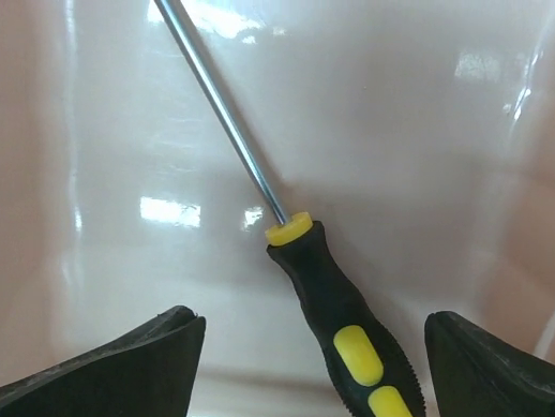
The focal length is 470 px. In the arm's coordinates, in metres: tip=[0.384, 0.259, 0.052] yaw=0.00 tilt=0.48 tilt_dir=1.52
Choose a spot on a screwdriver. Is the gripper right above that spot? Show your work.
Screwdriver: pixel (370, 370)
Where the gripper would land: (311, 285)
Gap right in the picture ≈ 0.021 m
Gap up in the picture ≈ -0.029 m
Picture right, in the arm's axes = (cos(yaw), sin(yaw)) = (cos(0.00), sin(0.00)) = (1.000, 0.000)
Picture up, in the arm's axes = (-sin(yaw), cos(yaw)) = (0.000, 1.000)
Move = gap right · picture right + gap up · picture up = 0.021 · (1.000, 0.000) + (-0.029) · (0.000, 1.000) = (0.021, -0.029) m
Target = tip + move = (0.384, 0.259) + (0.021, -0.029) = (0.405, 0.230) m
Distance to move = √(0.021² + (-0.029)²) = 0.036 m
Lined up (within 0.02 m)? 0.036 ≥ 0.02, so no
